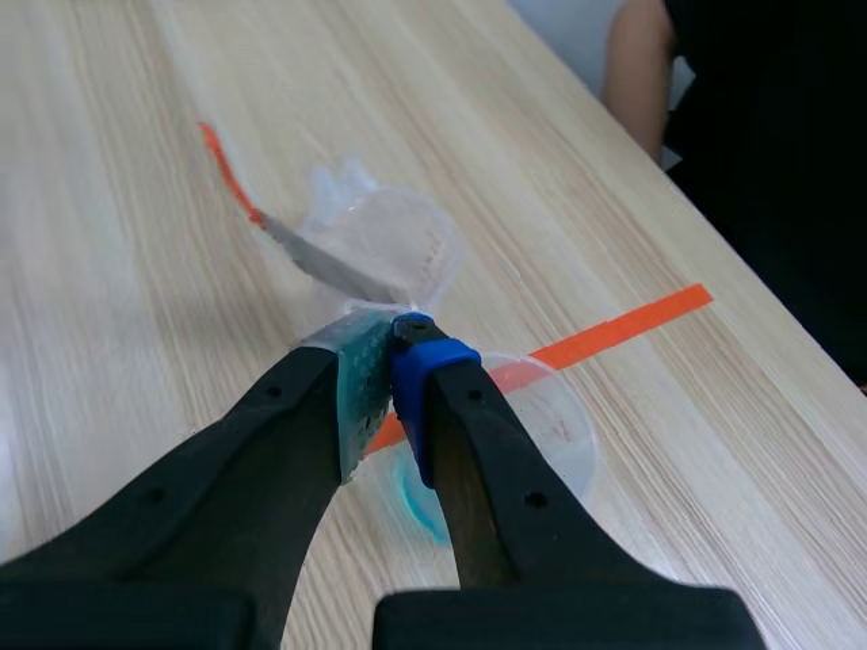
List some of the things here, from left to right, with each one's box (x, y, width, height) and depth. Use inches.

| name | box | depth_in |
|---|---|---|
| orange tape strip | [199, 123, 65, 106] | 17.4 |
| clear plastic cup | [299, 158, 164, 155] | 14.0 |
| orange tape strip | [368, 284, 345, 170] | 15.6 |

